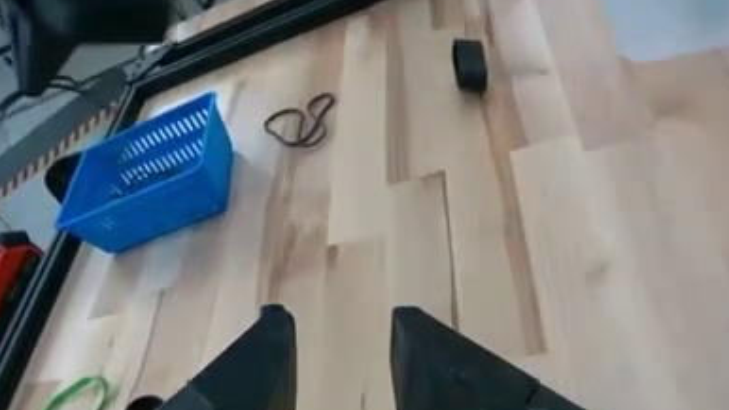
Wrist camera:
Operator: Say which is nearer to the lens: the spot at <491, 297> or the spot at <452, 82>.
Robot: spot at <491, 297>
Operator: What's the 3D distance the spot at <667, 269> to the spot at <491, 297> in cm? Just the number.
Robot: 8.7
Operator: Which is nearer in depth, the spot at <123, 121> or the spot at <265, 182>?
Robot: spot at <265, 182>
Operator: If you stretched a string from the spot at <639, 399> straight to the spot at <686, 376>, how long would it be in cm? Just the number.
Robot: 2.2
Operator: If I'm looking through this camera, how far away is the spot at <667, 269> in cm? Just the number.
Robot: 32.4
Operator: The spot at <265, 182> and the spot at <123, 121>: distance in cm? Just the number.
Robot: 26.5
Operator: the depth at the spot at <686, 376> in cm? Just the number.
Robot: 28.6
